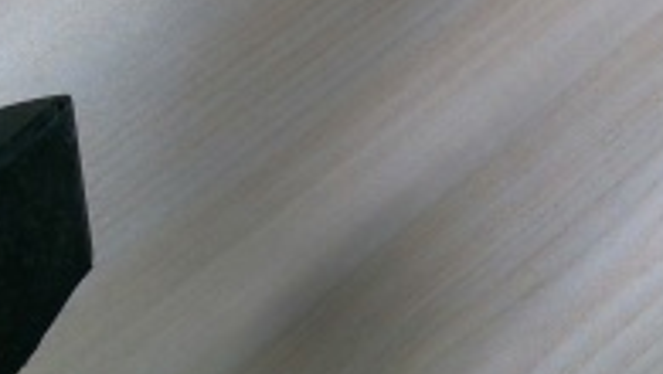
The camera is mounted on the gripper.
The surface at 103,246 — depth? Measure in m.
Measured from the camera, the surface at 103,246 is 0.153 m away.
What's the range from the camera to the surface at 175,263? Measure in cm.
Looking through the camera, the surface at 175,263 is about 15.4 cm away.
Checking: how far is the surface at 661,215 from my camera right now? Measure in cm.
The distance from the camera to the surface at 661,215 is 15.9 cm.
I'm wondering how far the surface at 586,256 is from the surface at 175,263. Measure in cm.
A straight line from the surface at 175,263 to the surface at 586,256 would be 8.6 cm long.
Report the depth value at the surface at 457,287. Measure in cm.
The distance between the lens and the surface at 457,287 is 15.6 cm.
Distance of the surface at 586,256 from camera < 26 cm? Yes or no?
yes
